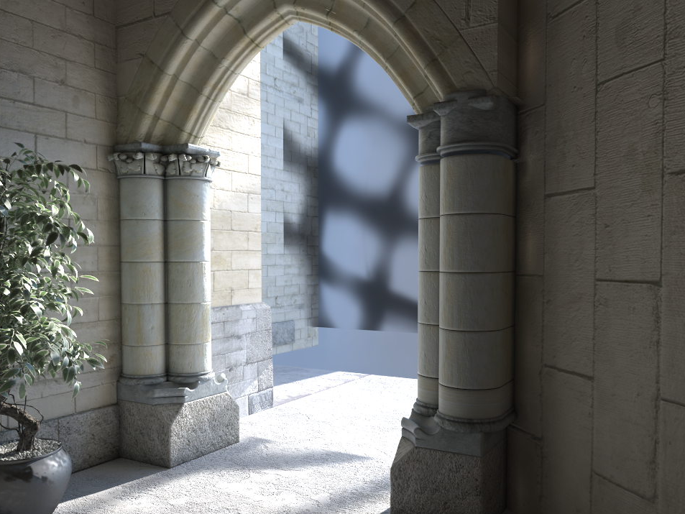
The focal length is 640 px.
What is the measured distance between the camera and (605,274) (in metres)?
2.19

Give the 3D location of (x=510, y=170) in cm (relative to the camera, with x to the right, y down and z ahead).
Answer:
(69, -36, 266)

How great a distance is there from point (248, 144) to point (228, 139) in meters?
0.21

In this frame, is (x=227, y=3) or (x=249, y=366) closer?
(x=227, y=3)

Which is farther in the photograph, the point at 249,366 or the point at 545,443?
the point at 249,366

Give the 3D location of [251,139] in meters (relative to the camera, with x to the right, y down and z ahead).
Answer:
(-0.65, -0.84, 4.59)

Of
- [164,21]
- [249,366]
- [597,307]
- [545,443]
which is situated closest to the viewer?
[597,307]

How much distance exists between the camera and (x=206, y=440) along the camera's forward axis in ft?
11.7

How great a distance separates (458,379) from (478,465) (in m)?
0.35

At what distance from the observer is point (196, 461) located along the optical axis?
3431 mm

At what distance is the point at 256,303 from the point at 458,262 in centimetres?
237

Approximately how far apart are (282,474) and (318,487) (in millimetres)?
264

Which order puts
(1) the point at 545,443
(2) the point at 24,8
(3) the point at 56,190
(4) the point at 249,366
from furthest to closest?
(4) the point at 249,366, (2) the point at 24,8, (3) the point at 56,190, (1) the point at 545,443

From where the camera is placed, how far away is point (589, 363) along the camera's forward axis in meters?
2.26

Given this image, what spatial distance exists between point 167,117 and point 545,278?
219 centimetres

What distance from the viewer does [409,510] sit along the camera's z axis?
2632mm

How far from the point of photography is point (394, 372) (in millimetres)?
9421

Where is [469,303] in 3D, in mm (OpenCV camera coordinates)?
(502, 182, 2512)

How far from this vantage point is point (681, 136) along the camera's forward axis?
188cm

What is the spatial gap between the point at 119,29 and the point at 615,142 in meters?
2.68

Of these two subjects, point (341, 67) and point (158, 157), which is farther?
point (341, 67)

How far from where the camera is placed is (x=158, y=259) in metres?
3.50

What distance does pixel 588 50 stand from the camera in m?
2.30
